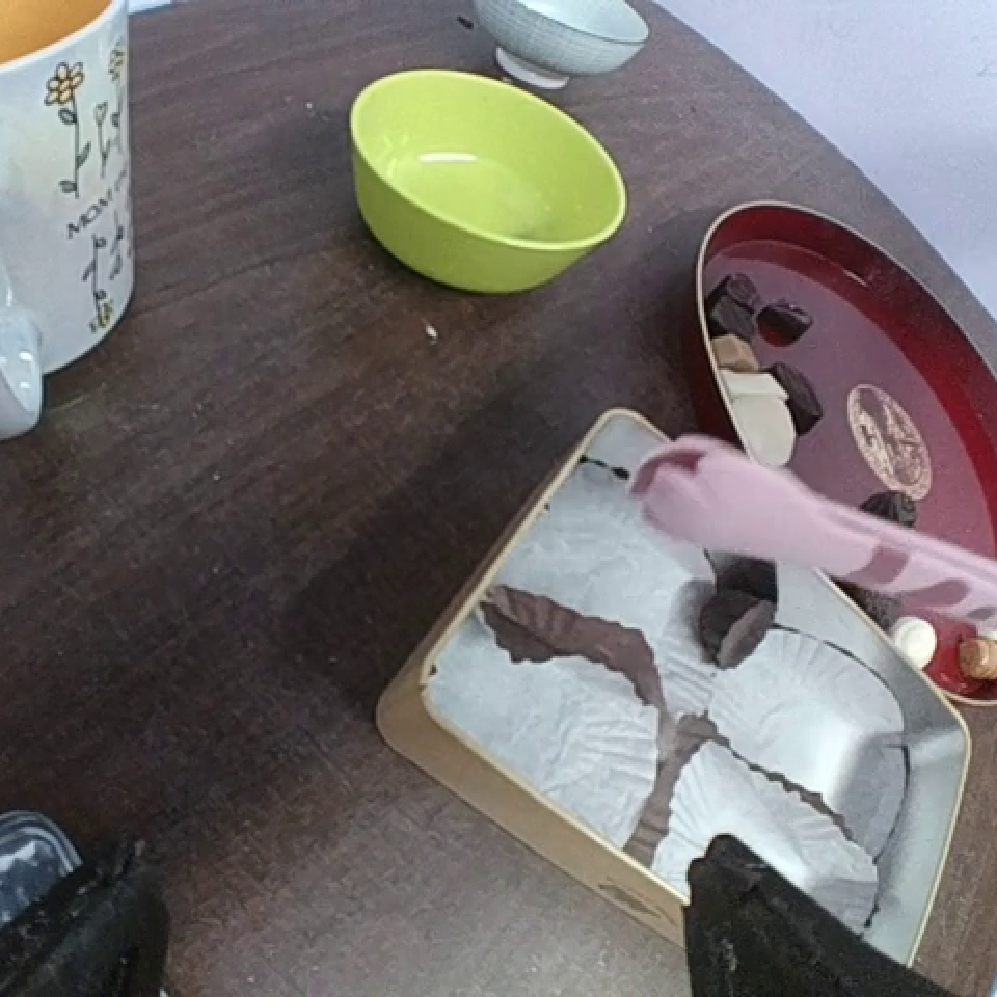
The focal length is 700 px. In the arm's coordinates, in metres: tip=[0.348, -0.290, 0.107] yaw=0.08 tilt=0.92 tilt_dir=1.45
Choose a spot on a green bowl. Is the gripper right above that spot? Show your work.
Green bowl: pixel (487, 187)
Spot straight below the gripper: (336, 866)
Error right in the picture ≈ 0.048 m
Error up in the picture ≈ 0.269 m
Picture right, in the arm's axes = (cos(yaw), sin(yaw)) = (cos(0.08), sin(0.08)) = (0.997, 0.080)
Picture up, in the arm's axes = (-sin(yaw), cos(yaw)) = (-0.080, 0.997)
Move = error right × picture right + error up × picture up = 0.048 × (0.997, 0.080) + 0.269 × (-0.080, 0.997) = (0.026, 0.272) m
Target = tip + move = (0.348, -0.290) + (0.026, 0.272) = (0.374, -0.018) m
Distance to move = √(0.026² + 0.272²) = 0.273 m
Lined up (within 0.02 m)? 0.273 ≥ 0.02, so no
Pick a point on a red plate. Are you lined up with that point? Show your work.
Red plate: pixel (921, 420)
Spot straight below the gripper: (336, 866)
Error right in the picture ≈ 0.332 m
Error up in the picture ≈ 0.215 m
Picture right, in the arm's axes = (cos(yaw), sin(yaw)) = (cos(0.08), sin(0.08)) = (0.997, 0.080)
Picture up, in the arm's axes = (-sin(yaw), cos(yaw)) = (-0.080, 0.997)
Move = error right × picture right + error up × picture up = 0.332 × (0.997, 0.080) + 0.215 × (-0.080, 0.997) = (0.314, 0.241) m
Target = tip + move = (0.348, -0.290) + (0.314, 0.241) = (0.662, -0.049) m
Distance to move = √(0.314² + 0.241²) = 0.396 m
Lined up (within 0.02 m)? 0.396 ≥ 0.02, so no
